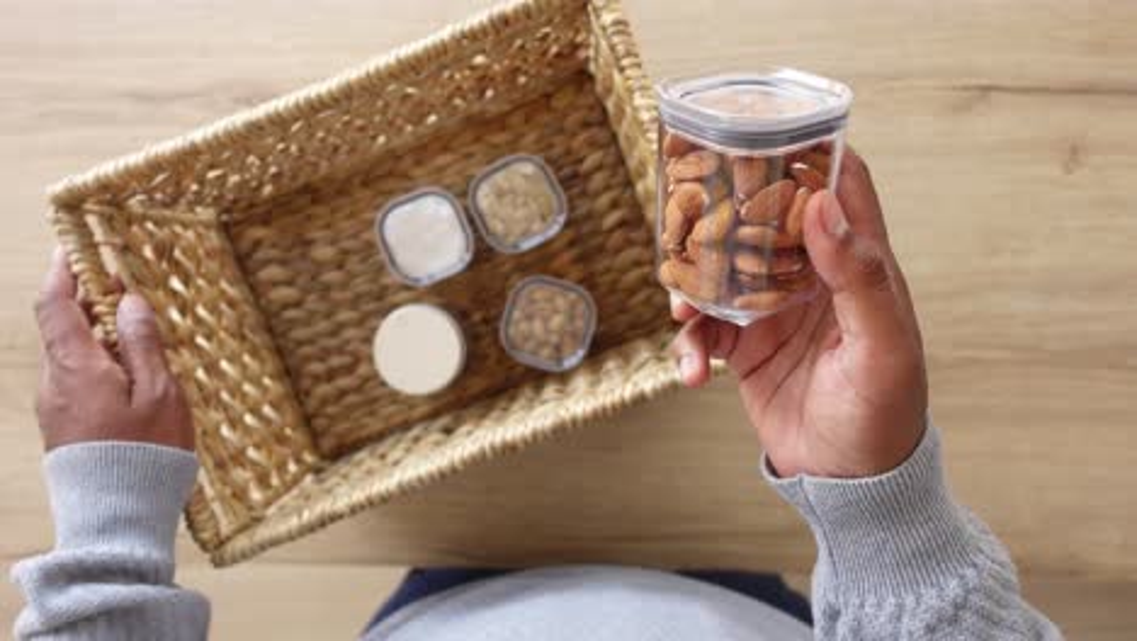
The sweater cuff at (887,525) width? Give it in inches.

roughly 3.5 in

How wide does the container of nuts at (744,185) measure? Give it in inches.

roughly 2.7 in

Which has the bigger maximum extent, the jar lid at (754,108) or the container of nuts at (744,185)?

the container of nuts

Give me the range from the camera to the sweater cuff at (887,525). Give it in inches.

roughly 27.7 in

